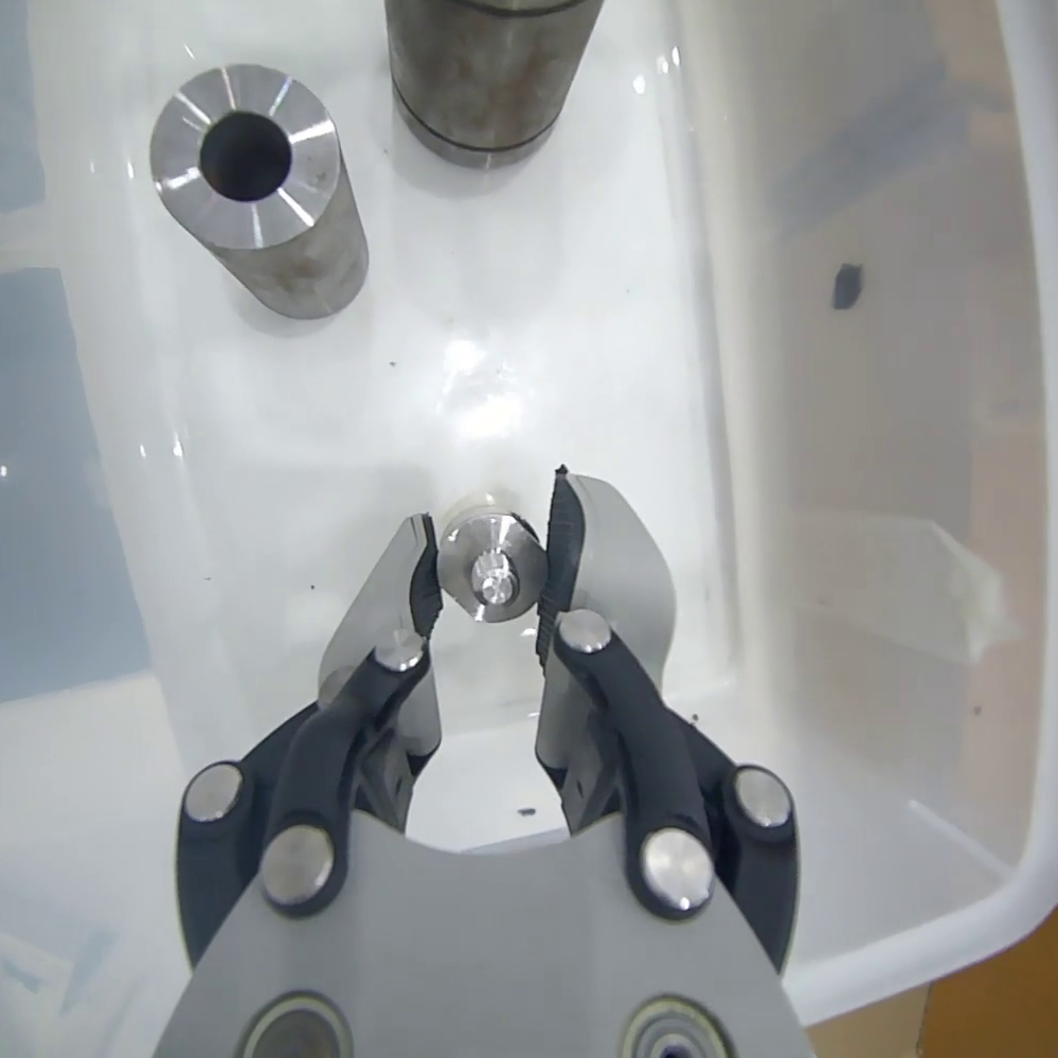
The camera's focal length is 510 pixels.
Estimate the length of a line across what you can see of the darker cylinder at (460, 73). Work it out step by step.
True span ≈ 4.7 cm
Endpoints: (391, 73), (576, 73)
Apparent span = 576 - 391 = 185 px
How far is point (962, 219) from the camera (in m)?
0.086
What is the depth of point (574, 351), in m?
0.161
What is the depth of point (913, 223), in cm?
9.5
